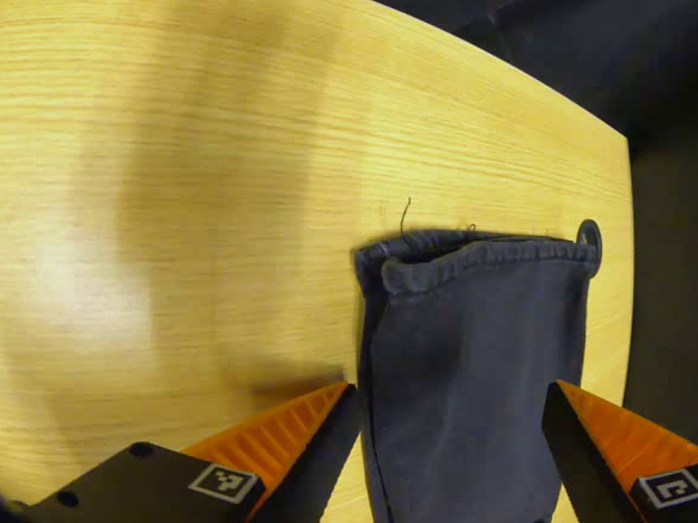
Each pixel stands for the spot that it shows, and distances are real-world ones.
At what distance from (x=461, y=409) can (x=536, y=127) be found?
0.692 feet

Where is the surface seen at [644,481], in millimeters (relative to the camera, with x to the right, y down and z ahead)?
(59, 59, 53)

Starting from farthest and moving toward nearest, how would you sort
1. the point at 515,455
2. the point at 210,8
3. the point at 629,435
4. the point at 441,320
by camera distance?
the point at 515,455, the point at 441,320, the point at 210,8, the point at 629,435

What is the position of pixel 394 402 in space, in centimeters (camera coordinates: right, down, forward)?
(1.7, 7.2, 16.1)

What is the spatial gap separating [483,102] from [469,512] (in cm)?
29.2

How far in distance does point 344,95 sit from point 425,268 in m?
0.091

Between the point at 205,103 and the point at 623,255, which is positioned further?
the point at 623,255

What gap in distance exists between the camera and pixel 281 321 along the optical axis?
5.52 inches

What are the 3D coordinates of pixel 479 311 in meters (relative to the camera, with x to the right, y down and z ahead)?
(0.064, 0.029, 0.181)

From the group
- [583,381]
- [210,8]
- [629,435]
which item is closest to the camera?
[629,435]

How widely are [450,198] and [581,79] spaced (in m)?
0.352

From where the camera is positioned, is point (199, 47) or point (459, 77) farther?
point (459, 77)

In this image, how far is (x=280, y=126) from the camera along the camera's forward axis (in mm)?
135

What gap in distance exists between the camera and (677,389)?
0.932ft

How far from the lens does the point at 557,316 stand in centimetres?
22.4

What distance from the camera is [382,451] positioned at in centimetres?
15.8

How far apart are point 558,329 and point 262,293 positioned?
19.7cm

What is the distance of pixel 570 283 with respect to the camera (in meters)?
0.230

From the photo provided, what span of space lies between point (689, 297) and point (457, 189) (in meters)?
0.310

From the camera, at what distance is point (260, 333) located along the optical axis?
0.445ft

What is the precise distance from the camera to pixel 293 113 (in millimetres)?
138

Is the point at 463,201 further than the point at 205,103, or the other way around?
the point at 463,201

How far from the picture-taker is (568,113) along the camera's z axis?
25.3 cm
